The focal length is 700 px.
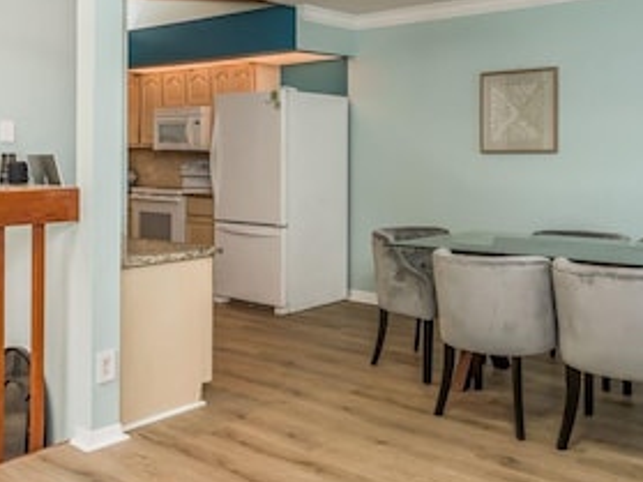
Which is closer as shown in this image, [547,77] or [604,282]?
[604,282]

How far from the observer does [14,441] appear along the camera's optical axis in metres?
4.04

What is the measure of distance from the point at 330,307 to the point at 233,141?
1542mm

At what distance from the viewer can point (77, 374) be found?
305cm

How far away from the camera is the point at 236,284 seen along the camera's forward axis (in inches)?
228

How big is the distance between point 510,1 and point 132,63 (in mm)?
3748

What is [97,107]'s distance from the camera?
292 centimetres

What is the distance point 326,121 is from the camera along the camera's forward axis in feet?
18.5

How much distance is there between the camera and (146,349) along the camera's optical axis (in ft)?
10.9

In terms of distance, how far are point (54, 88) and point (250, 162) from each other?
1.91m

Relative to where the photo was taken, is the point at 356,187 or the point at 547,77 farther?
the point at 356,187

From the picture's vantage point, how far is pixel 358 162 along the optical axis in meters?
5.86

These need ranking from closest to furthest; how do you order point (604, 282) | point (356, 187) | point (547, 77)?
point (604, 282), point (547, 77), point (356, 187)

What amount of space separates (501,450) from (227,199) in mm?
3466

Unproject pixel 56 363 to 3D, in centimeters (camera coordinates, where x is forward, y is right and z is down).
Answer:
(362, -125, 56)

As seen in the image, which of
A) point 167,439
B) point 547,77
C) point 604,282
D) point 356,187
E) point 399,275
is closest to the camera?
point 604,282

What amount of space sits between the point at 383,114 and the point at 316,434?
10.3 feet

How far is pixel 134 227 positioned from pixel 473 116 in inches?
142

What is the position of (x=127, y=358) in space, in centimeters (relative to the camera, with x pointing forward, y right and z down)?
(326, -83, 50)

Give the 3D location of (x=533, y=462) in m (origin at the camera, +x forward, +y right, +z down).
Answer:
(2.82, 0.85, 0.87)

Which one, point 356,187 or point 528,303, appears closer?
point 528,303

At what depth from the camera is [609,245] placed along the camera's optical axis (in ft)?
11.6

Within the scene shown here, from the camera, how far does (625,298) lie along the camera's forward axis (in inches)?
102
